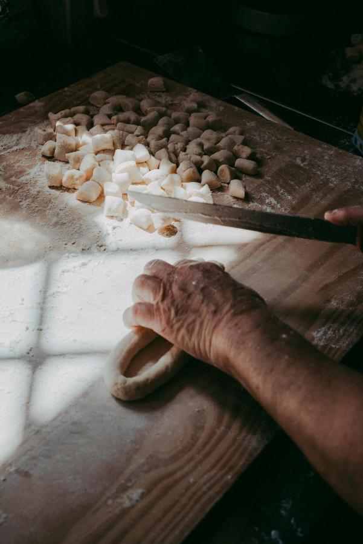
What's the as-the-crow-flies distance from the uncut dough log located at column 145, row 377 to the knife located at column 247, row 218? ~17.1 centimetres
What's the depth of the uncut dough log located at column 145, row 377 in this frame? ~56.8 centimetres
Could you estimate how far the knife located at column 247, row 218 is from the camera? ~64.5 centimetres
